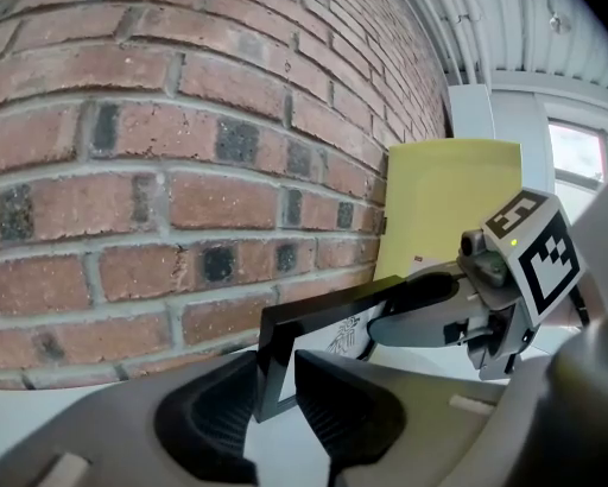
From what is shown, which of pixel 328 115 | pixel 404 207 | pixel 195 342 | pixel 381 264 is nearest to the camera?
pixel 195 342

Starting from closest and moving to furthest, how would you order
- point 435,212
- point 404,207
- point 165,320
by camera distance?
1. point 165,320
2. point 435,212
3. point 404,207

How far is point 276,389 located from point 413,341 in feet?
0.393

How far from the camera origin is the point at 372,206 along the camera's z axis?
33.9cm

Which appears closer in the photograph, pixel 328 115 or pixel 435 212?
pixel 328 115

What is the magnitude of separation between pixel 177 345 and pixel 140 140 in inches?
7.40

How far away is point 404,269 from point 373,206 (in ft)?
0.437

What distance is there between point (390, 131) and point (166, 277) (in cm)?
47.8

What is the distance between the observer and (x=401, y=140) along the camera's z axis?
416 mm

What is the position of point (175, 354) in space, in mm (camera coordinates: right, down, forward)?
(-129, 111, 131)

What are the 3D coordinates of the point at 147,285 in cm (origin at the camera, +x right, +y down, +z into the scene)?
(-12.9, 3.2, 11.3)

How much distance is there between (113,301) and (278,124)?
0.763ft

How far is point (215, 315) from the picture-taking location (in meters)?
0.160

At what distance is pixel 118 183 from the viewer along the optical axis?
0.090m

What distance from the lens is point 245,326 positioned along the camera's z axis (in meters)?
0.187

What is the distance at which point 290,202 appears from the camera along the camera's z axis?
0.674ft

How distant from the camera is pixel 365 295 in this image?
0.129m

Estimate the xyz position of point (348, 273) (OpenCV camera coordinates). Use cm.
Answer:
(8.1, 5.3, 32.0)

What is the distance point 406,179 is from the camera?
0.321 m

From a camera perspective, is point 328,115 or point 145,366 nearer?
point 145,366

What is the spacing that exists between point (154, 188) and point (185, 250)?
57mm

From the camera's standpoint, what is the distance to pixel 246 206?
0.169m

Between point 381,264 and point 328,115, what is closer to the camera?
point 328,115
